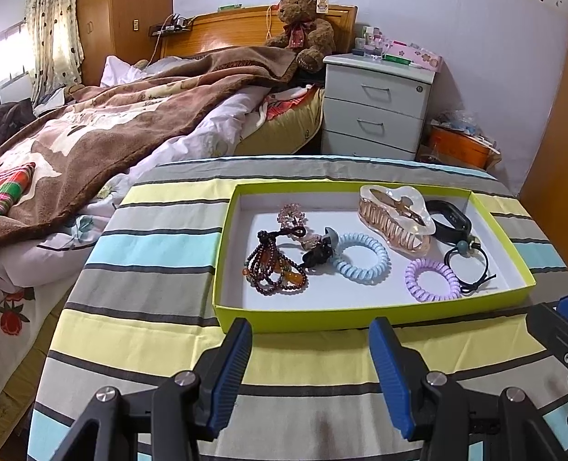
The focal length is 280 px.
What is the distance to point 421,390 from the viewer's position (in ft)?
0.22

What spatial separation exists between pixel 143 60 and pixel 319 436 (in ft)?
7.46

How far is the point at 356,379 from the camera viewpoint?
0.544ft

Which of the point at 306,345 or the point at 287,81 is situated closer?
the point at 306,345

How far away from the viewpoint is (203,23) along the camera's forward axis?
1.45m

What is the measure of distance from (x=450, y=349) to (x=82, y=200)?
586 millimetres

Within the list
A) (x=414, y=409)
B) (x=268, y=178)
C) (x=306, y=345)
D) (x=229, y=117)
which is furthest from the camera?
(x=229, y=117)

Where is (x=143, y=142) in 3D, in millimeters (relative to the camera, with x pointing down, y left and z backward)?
(-212, 335, -588)

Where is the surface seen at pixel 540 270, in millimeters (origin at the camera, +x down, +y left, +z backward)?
(41, -301, -227)

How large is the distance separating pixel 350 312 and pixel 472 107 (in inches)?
55.11

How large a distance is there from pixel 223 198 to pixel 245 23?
5.195ft

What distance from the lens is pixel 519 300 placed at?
0.19 m

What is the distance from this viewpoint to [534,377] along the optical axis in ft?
0.46

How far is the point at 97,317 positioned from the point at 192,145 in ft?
1.52

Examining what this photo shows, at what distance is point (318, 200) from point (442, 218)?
0.15 m

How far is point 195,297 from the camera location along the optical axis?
0.720 feet

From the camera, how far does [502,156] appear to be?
1.09m

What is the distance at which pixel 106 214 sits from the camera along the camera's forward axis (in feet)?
1.45

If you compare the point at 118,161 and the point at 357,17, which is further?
the point at 357,17

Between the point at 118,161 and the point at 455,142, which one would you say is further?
the point at 455,142

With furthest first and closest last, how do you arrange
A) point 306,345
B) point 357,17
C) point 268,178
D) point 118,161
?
point 357,17
point 118,161
point 268,178
point 306,345

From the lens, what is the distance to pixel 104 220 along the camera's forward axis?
0.43 m

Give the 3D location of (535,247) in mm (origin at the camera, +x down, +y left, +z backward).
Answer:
(15, -323, -255)
